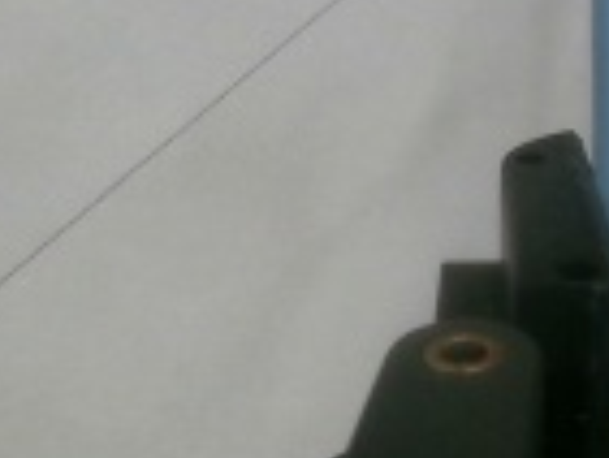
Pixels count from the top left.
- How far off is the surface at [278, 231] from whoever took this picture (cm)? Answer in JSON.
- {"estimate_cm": 19.6}
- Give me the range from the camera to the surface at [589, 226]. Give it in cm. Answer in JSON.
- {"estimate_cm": 9.3}
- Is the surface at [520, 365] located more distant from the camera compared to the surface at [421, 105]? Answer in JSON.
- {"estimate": false}
